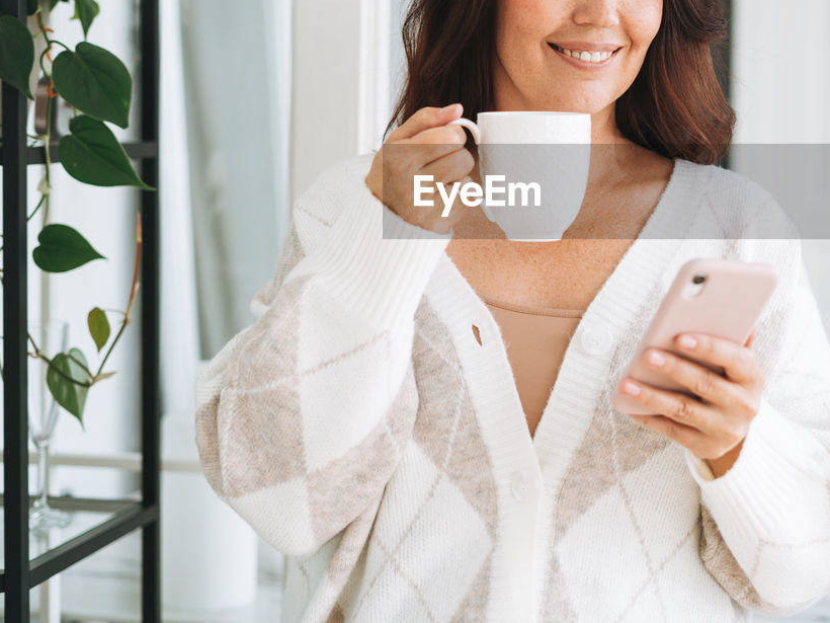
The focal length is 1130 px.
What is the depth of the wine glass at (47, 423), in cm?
131.6
